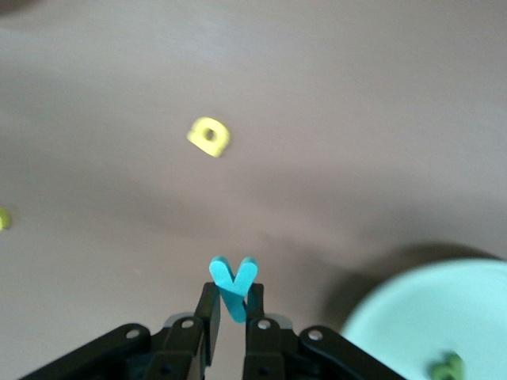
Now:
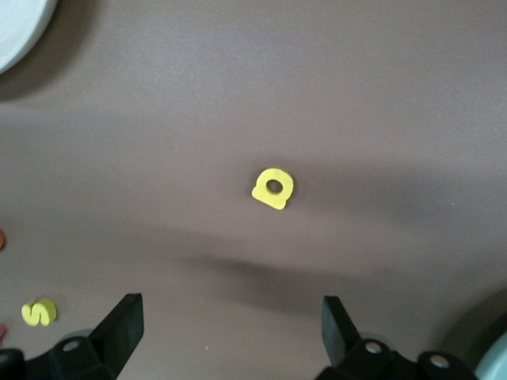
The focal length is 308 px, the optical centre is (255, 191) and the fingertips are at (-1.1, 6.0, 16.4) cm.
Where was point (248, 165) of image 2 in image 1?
[191, 112]
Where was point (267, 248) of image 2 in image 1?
[196, 189]
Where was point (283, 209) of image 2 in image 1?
[214, 156]
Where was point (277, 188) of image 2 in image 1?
[211, 137]
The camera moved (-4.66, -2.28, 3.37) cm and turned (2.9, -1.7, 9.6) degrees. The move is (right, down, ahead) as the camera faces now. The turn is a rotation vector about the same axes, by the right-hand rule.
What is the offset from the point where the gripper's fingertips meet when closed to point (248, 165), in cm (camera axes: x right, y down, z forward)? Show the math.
Same point in image 1: (191, 112)
Lens distortion: small
Corrected for the turn = (191, 112) rotated by (-2.9, 1.7, -9.6) degrees = (190, 140)
Parallax in x = 190 - 248 = -58 px
Pixels from centre = 190 - 255 = -65 px
Depth = (focal length · move right - pixels from centre · move ahead) / parallax = (308 · (-4.66) - (-65) · 3.37) / (-58) = (-1435.28 - (-219.05)) / (-58) = -1216.23 / (-58) = 21.0 cm
Right of the camera = (x - centre x) · depth / focal length = (248 - 255) · 21.0 / 308 = -0.5 cm
Down from the camera = (y - centre y) · depth / focal length = (165 - 191) · 21.0 / 308 = -1.8 cm
Offset = (right, down, depth) - fingertips = (-0.5, -1.8, 21.0) - (-1.1, 6.0, 16.4) = (0.6, -7.8, 4.6) cm
Between the fingers? no
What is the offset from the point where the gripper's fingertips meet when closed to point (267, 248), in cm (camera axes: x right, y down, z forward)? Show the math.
Same point in image 1: (196, 189)
Lens distortion: small
Corrected for the turn = (196, 189) rotated by (-2.9, 1.7, -9.6) degrees = (207, 214)
Parallax in x = 207 - 267 = -60 px
Pixels from centre = 207 - 255 = -48 px
Depth = (focal length · move right - pixels from centre · move ahead) / parallax = (308 · (-4.66) - (-48) · 3.37) / (-60) = (-1435.28 - (-161.76)) / (-60) = -1273.52 / (-60) = 21.2 cm
Right of the camera = (x - centre x) · depth / focal length = (267 - 255) · 21.2 / 308 = 0.8 cm
Down from the camera = (y - centre y) · depth / focal length = (248 - 191) · 21.2 / 308 = 3.9 cm
Offset = (right, down, depth) - fingertips = (0.8, 3.9, 21.2) - (-1.1, 6.0, 16.4) = (1.9, -2.1, 4.8) cm
Between the fingers? no
